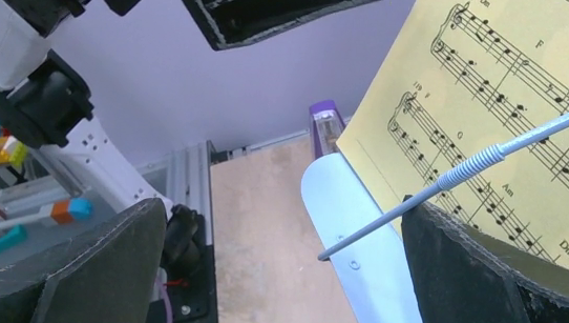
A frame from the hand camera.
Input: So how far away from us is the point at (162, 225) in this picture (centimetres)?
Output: 14.9 cm
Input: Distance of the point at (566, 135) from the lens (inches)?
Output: 5.3 in
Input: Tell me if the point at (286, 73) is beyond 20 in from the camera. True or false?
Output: true
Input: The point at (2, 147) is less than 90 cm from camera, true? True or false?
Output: false
